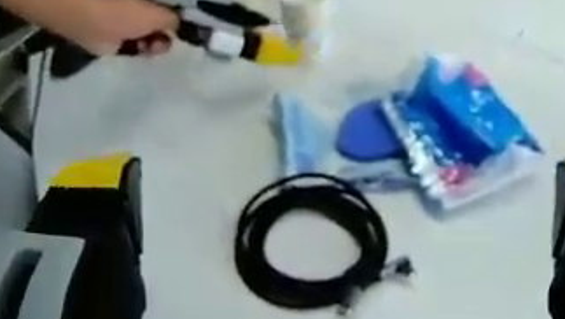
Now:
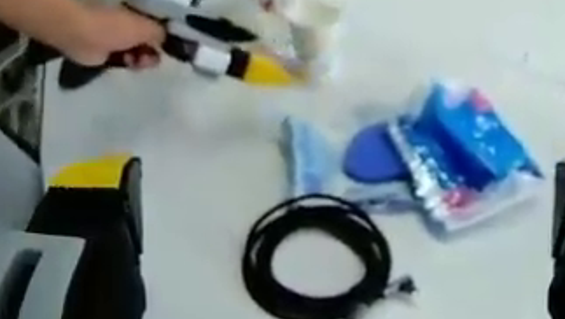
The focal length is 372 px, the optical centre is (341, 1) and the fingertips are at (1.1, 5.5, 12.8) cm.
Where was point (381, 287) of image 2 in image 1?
[377, 269]
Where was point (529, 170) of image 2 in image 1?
[527, 145]
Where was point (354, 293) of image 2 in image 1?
[349, 276]
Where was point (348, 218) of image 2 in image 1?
[343, 197]
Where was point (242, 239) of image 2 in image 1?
[233, 221]
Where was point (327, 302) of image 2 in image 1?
[322, 286]
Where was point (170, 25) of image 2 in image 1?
[183, 12]
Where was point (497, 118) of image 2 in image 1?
[493, 92]
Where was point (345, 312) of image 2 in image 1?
[340, 297]
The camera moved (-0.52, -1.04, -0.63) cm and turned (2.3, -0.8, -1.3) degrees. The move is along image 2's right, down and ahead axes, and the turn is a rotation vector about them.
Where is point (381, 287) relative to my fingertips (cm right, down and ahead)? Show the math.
Match in image 1: (377, 269)
Lens distortion: too large to triangulate
Depth by eye ≈ 19.6 cm
Right of the camera ≈ 2.7 cm
Down from the camera ≈ 19.4 cm
Offset = (right, down, depth) - fingertips = (2.7, 19.4, 19.6) - (1.1, 5.5, 12.8) = (1.6, 13.9, 6.8) cm
Between the fingers? no
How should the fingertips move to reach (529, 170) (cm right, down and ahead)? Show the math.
Match in image 1: (527, 145)
Lens distortion: too large to triangulate
Depth by eye ≈ 26.4 cm
Right of the camera ≈ 16.0 cm
Down from the camera ≈ 14.4 cm
Offset = (right, down, depth) - fingertips = (16.0, 14.4, 26.4) - (1.1, 5.5, 12.8) = (14.9, 8.9, 13.6) cm
Between the fingers? no
